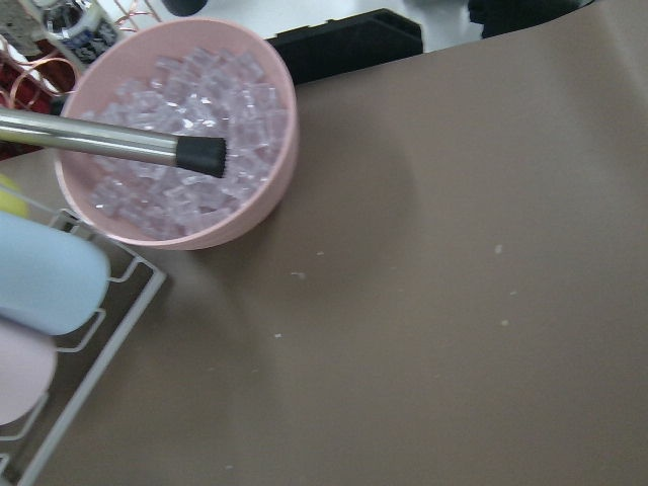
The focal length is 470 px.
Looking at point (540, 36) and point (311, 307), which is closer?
point (311, 307)

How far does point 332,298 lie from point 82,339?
23.2 centimetres

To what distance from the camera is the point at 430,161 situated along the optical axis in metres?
0.41

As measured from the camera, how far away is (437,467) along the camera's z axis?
34.3 centimetres

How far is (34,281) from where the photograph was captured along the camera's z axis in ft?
1.00

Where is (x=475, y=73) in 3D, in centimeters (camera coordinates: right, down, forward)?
(13.8, -15.8, 43.2)

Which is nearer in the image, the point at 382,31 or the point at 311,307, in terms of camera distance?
the point at 311,307

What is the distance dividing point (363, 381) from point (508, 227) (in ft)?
0.56

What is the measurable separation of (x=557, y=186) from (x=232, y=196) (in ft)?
0.88

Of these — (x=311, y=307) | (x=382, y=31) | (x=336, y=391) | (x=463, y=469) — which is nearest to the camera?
(x=463, y=469)

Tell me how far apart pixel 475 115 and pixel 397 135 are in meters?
0.07

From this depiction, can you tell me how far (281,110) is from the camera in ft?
1.22

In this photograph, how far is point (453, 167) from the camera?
0.41 metres

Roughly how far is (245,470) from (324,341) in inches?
4.58

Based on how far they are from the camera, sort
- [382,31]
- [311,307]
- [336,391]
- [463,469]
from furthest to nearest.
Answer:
[382,31]
[311,307]
[336,391]
[463,469]

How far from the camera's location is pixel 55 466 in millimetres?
400

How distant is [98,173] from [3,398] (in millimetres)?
180

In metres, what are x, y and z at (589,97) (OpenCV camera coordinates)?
(0.227, -0.127, 0.403)

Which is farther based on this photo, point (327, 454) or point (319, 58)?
point (319, 58)

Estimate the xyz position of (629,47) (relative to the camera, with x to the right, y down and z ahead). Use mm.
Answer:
(267, -174, 410)

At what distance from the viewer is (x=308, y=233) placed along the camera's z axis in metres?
0.42

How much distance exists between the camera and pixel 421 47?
0.44 m

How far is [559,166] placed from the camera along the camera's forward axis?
1.280ft
